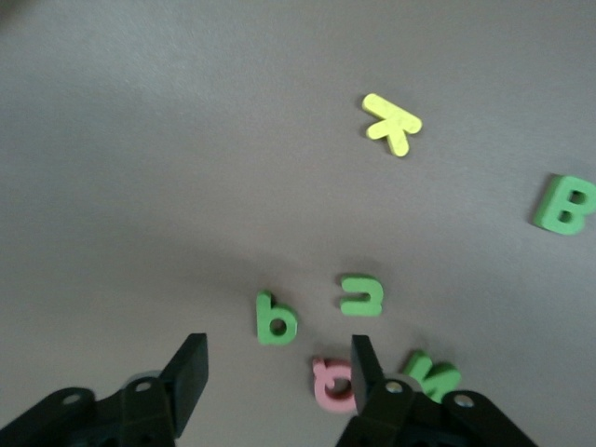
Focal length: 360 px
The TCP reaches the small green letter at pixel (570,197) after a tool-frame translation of 16 cm to the right, 8 cm up and 4 cm forward.
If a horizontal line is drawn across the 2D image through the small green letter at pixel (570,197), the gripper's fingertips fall below it.
